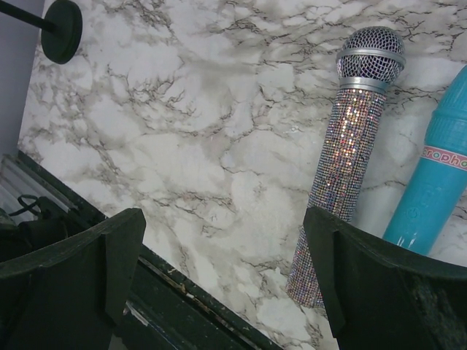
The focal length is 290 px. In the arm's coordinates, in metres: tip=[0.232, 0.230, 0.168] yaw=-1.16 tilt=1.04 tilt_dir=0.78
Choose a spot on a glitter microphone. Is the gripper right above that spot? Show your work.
Glitter microphone: at (370, 60)
Where the gripper would land: (311, 204)
Offset right in the image ≈ 0.062 m
Offset up in the image ≈ 0.108 m
Image right, in the arm's axes = (cos(yaw), sin(yaw)) = (cos(-1.16), sin(-1.16)) = (0.399, -0.917)
Image up, in the arm's axes = (-sin(yaw), cos(yaw)) = (0.917, 0.399)
Move = offset right × image right + offset up × image up = 0.062 × (0.399, -0.917) + 0.108 × (0.917, 0.399) = (0.124, -0.014) m
Target = tip + move = (0.232, 0.230) + (0.124, -0.014) = (0.356, 0.216) m
Length of the move = √(0.124² + (-0.014)²) = 0.125 m
Lined up (within 0.02 m)? 0.125 ≥ 0.02, so no
